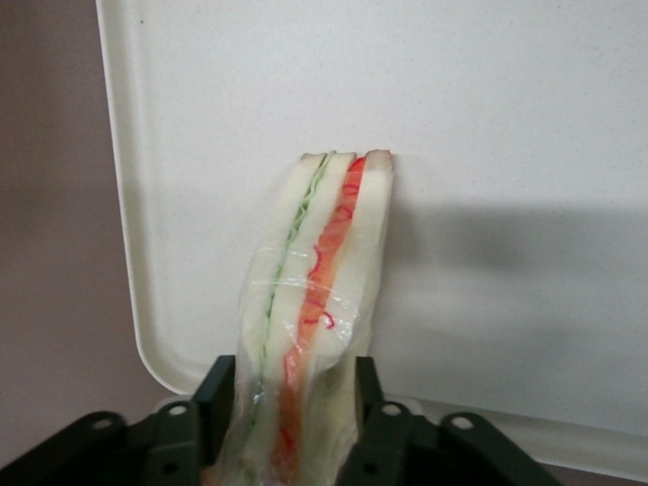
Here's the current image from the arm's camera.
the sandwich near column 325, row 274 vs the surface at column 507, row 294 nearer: the sandwich near column 325, row 274
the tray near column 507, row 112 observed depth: 17.6 cm
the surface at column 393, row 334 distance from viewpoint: 21.7 cm
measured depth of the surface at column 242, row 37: 19.2 cm
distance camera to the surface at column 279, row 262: 16.0 cm
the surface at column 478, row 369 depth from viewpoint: 21.1 cm
